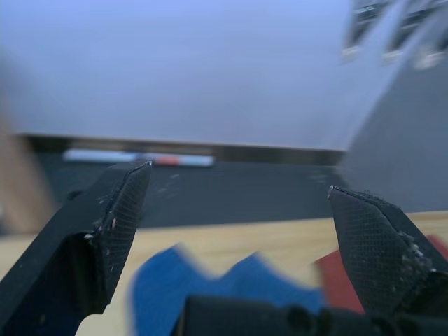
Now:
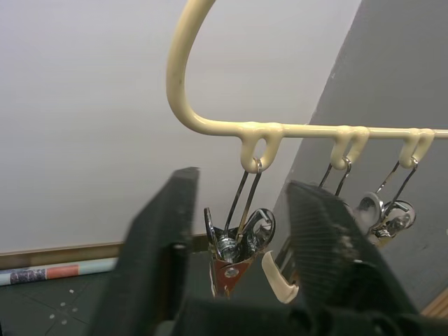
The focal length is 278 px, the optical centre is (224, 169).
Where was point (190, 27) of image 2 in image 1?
out of view
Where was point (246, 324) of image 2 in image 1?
on the gripper
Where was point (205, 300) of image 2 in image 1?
on the gripper
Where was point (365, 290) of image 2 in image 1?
on the gripper
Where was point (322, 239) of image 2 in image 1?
on the gripper
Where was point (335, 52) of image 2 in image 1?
out of view
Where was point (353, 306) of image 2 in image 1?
on the gripper
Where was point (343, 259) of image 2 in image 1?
on the gripper
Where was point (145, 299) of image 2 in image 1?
on the gripper
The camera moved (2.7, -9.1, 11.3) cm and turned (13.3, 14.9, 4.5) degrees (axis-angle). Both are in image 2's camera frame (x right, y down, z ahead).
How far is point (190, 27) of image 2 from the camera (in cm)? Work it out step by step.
Match in image 1: out of view, so can't triangulate
Depth ≈ 8.5 cm
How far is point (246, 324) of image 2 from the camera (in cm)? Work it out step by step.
Match in image 1: it moves with the camera, so can't triangulate
Depth ≈ 4.6 cm
